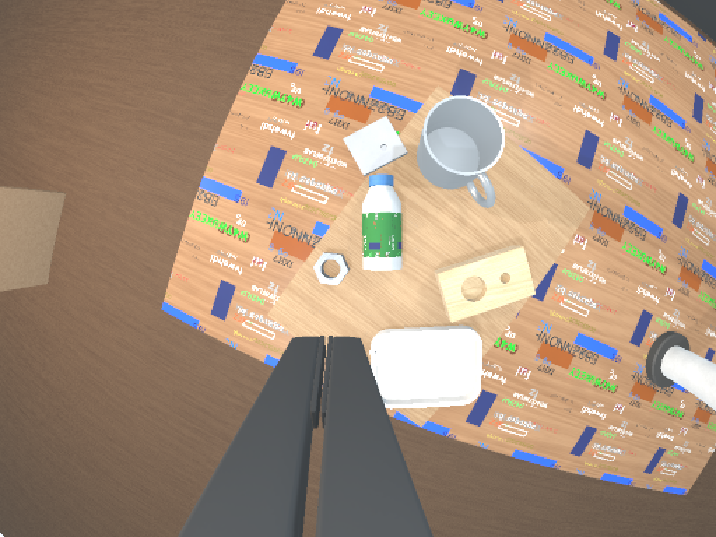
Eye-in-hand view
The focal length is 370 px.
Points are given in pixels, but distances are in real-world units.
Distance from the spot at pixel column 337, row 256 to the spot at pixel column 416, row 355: 17 cm
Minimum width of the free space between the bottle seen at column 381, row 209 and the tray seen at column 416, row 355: 8 cm
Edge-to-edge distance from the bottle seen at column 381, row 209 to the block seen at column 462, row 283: 4 cm
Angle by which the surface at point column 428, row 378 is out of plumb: 90 degrees
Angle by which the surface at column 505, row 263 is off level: 0 degrees
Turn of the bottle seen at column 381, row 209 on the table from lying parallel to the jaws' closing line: 90 degrees
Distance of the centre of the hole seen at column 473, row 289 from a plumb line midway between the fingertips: 12 cm
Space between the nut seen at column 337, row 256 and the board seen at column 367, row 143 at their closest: 10 cm
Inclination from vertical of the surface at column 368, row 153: 90 degrees
